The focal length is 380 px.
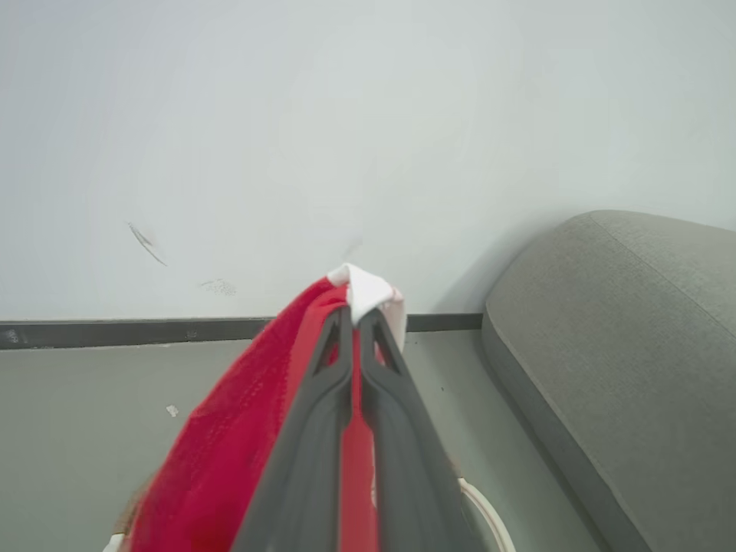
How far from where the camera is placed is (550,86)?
44.1 centimetres

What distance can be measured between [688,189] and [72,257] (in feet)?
3.12

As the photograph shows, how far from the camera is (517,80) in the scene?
42.4 centimetres

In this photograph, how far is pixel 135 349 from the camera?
0.51 meters

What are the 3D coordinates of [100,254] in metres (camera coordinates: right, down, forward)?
(-0.302, -0.025, 0.416)

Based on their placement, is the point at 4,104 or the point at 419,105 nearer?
the point at 4,104

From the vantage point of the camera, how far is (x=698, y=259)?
0.44 m

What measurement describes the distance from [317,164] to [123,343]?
362 mm

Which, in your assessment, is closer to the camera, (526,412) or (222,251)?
(222,251)

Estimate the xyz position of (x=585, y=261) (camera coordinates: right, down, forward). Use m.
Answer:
(0.285, -0.018, 0.495)

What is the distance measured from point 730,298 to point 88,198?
0.68 meters

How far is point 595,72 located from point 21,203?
64.7cm

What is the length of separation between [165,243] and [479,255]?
0.47m

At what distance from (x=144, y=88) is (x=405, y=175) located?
0.29 metres

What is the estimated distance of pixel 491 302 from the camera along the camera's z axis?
64.1cm

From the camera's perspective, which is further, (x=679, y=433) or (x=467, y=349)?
(x=467, y=349)

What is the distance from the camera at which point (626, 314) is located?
17.47 inches

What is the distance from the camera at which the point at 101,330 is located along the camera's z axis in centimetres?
48.3

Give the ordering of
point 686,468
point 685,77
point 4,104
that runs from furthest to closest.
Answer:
point 685,77
point 686,468
point 4,104

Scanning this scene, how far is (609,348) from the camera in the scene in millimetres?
457

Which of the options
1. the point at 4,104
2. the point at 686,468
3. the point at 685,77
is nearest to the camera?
the point at 4,104

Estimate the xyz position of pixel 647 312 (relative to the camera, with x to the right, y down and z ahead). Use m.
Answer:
(0.319, 0.042, 0.429)

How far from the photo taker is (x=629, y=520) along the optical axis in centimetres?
43.8
